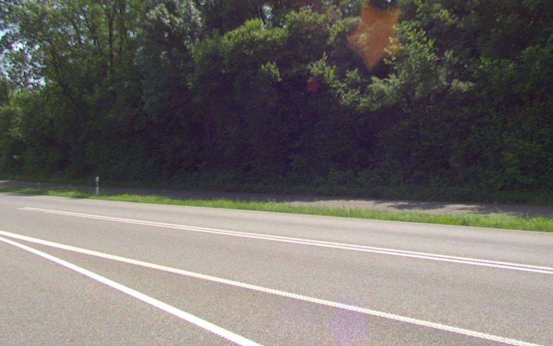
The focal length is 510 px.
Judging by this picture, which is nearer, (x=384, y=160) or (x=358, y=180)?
(x=358, y=180)

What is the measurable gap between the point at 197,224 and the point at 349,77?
14.3m

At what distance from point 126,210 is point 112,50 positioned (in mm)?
33350

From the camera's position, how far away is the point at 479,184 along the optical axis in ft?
63.9

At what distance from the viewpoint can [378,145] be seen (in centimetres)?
2278

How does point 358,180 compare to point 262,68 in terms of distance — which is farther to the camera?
point 262,68

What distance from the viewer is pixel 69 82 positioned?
4394 centimetres

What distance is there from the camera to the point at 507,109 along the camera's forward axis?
19.0m

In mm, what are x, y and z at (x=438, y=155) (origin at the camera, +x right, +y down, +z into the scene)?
(6678, -671, 20832)

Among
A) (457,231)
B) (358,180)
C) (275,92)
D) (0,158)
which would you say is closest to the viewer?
(457,231)

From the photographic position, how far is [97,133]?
43.7 m

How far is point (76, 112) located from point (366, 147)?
95.9 ft

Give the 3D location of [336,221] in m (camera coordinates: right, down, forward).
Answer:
(1.54, 1.20, 13.11)

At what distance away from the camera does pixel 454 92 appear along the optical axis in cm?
2053

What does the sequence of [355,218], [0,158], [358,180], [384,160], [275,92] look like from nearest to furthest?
[355,218] < [358,180] < [384,160] < [275,92] < [0,158]

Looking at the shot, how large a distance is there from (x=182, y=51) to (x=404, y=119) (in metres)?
15.4

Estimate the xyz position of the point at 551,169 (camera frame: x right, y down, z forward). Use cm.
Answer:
(952, -12, 1734)

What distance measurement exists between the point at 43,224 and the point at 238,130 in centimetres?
2044

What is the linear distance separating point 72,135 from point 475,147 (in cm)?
3741

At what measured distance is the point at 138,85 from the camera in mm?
38914

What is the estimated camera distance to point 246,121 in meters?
28.4

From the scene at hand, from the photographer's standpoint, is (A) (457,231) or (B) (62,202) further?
(B) (62,202)

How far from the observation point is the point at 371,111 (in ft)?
75.6
